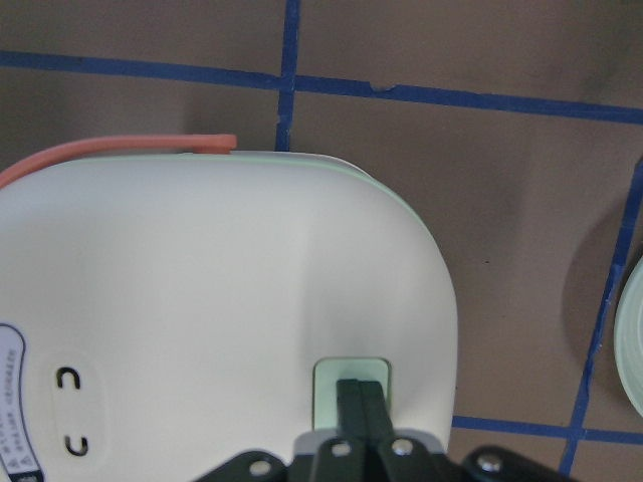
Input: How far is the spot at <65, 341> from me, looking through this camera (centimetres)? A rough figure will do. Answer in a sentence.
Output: From the viewpoint of this photo, the spot at <65, 341> is 15 centimetres away.
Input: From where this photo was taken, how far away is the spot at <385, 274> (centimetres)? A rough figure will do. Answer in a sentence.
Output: The spot at <385, 274> appears at a camera distance of 15 centimetres.
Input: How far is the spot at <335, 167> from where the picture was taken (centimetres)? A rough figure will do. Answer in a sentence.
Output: The distance between the lens and the spot at <335, 167> is 16 centimetres.
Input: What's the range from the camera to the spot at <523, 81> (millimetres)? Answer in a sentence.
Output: The camera is separated from the spot at <523, 81> by 307 millimetres.
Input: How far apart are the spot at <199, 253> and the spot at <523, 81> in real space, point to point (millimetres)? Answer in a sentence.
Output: The distance separating the spot at <199, 253> and the spot at <523, 81> is roughly 259 millimetres.
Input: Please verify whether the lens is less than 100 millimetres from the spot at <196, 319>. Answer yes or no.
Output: No.
